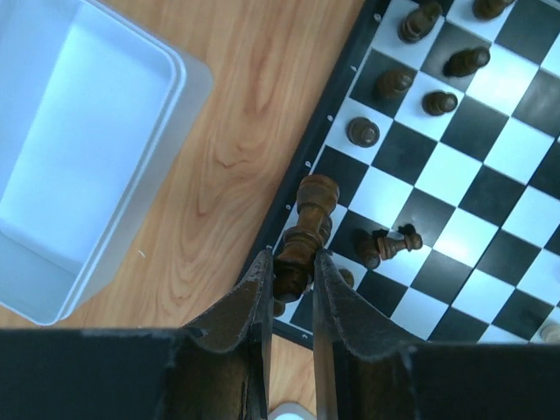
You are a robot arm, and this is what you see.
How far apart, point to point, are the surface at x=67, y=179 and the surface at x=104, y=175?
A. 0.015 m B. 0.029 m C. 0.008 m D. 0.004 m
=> B.
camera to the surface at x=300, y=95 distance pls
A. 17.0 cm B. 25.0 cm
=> B.
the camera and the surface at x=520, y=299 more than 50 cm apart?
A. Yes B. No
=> B.
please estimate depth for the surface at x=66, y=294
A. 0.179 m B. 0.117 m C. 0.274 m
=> C.
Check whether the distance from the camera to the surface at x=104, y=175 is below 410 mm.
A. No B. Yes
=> B.
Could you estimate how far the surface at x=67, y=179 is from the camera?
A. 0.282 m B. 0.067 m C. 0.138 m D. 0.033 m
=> A.
